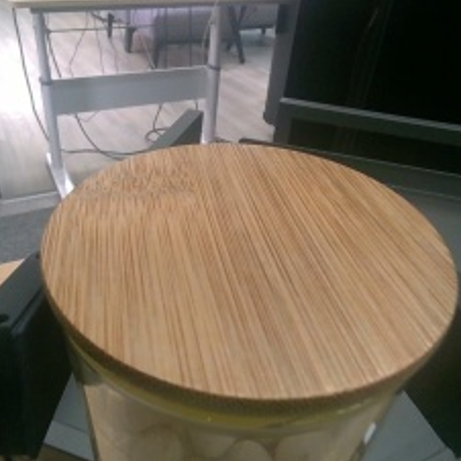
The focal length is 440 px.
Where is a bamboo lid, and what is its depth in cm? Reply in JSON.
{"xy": [251, 278], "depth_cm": 6.7}
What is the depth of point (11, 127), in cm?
237.8
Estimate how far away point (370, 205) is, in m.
0.08
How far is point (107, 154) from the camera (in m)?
2.19
